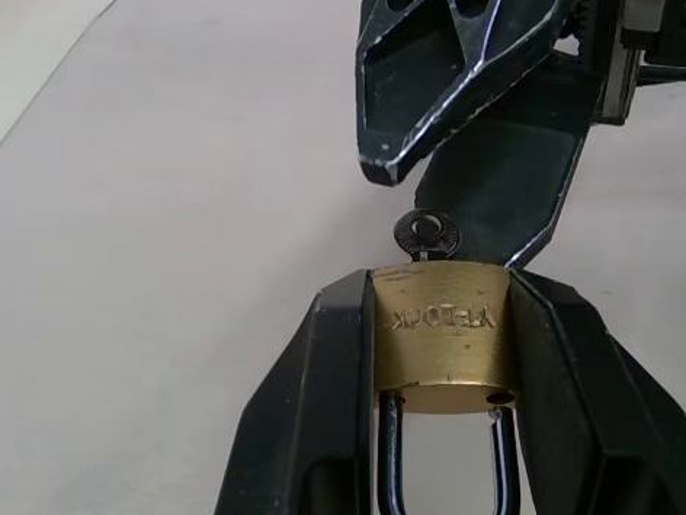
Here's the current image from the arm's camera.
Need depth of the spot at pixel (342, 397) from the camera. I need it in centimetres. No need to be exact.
About 7 centimetres from the camera.
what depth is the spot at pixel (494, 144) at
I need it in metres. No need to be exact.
Approximately 0.11 metres.
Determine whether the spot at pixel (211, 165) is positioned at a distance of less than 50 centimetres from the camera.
Yep
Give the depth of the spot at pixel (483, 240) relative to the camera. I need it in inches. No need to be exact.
I'd say 4 inches.
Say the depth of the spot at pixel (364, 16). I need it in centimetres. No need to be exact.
Depth: 8 centimetres.
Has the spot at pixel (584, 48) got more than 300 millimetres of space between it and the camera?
Nope
